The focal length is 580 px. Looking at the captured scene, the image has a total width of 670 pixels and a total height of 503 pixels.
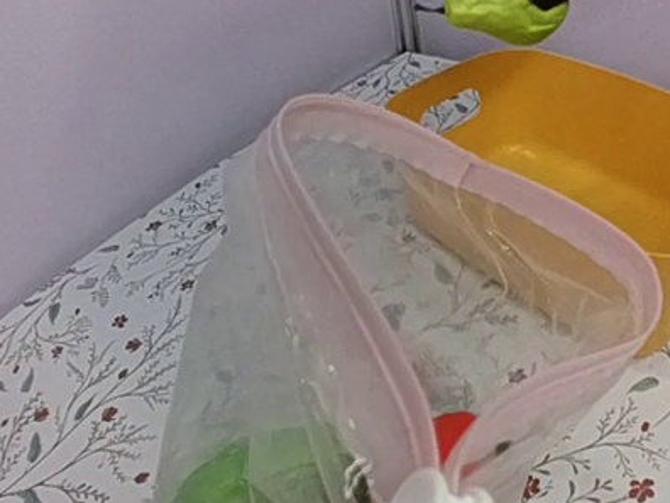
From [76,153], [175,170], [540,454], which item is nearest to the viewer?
[540,454]

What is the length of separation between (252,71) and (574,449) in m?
0.588

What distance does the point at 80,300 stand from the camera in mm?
557

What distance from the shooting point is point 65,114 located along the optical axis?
559mm

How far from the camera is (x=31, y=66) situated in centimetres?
51.3

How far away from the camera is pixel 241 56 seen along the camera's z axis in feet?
2.292

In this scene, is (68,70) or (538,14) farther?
(68,70)

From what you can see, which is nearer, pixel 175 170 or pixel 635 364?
pixel 635 364

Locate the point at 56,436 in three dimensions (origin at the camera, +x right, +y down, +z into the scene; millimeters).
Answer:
(-234, 151, 428)

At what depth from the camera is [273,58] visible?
2.423 feet

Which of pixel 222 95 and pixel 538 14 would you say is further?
pixel 222 95

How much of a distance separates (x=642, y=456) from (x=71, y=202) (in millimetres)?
594

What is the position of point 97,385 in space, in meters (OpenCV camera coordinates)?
(-0.207, 0.114, 0.463)

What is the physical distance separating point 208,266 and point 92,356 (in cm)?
13.9

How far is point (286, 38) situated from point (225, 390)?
1.638 ft

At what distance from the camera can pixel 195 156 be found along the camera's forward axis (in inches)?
27.61

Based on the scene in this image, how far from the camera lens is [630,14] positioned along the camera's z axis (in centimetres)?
63.6

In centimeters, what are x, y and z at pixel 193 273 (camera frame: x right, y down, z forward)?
(-13.8, 2.1, 55.3)

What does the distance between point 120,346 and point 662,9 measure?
0.723 meters

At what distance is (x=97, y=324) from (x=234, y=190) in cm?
21.7

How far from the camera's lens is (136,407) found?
0.437 m

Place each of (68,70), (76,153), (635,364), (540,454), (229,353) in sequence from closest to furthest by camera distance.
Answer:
(540,454) → (635,364) → (229,353) → (68,70) → (76,153)

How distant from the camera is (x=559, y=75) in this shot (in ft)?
1.714
